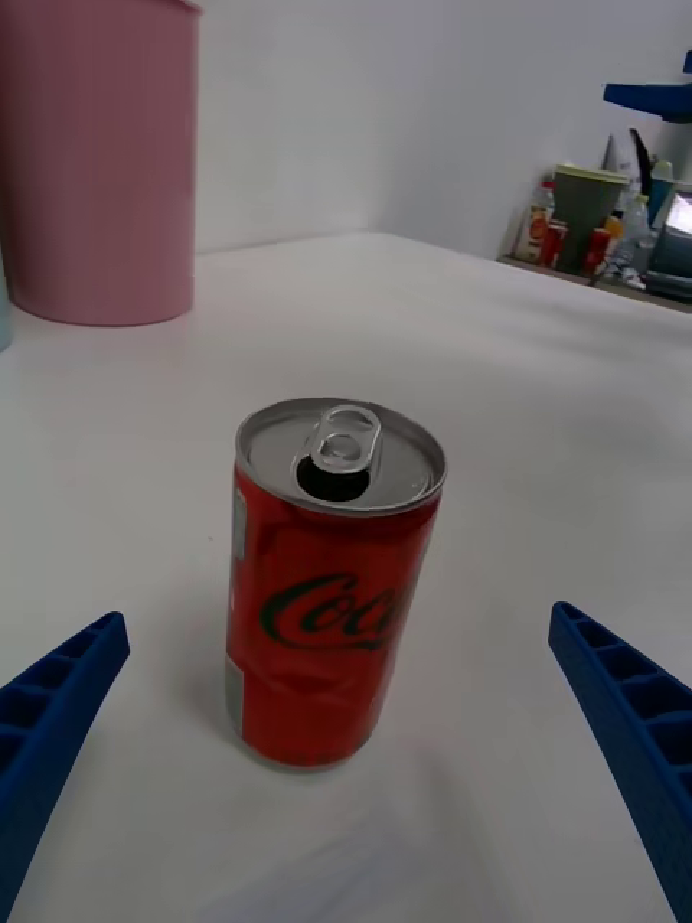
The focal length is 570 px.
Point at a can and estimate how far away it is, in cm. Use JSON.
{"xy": [332, 530], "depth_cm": 12.3}
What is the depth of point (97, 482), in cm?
27.7
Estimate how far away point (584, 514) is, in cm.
31.5
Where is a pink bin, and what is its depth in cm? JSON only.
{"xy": [97, 130], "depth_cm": 37.8}
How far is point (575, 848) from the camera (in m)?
0.163
